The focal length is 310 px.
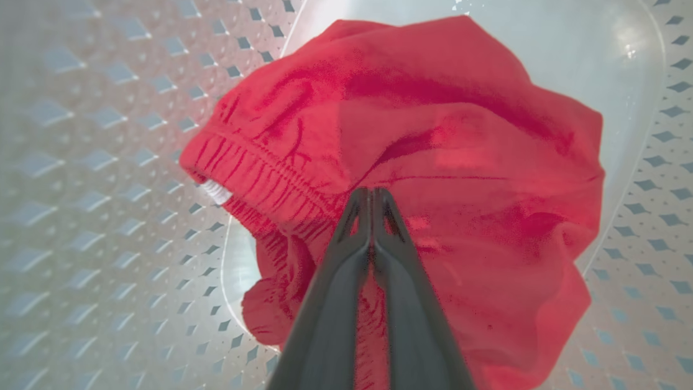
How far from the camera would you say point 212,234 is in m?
0.142

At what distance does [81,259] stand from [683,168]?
0.240 metres

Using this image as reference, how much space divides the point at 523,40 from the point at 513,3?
2.0 centimetres

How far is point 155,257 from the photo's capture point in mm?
113

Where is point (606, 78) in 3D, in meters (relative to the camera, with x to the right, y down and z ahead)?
(0.140, -0.062, 0.149)

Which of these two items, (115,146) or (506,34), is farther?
(506,34)

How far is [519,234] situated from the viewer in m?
0.134

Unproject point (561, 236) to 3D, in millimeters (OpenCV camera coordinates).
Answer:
(99, 19, 134)

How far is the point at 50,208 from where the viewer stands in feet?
0.228

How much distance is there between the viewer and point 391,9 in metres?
0.150

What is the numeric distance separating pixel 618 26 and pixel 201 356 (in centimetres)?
25.7

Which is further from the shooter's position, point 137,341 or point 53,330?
point 137,341

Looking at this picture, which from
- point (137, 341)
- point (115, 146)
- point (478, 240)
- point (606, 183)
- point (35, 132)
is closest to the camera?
point (35, 132)

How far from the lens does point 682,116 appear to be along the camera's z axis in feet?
0.434

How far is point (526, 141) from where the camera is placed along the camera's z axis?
5.22 inches

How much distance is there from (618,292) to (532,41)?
0.451ft

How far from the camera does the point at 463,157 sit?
0.412 feet
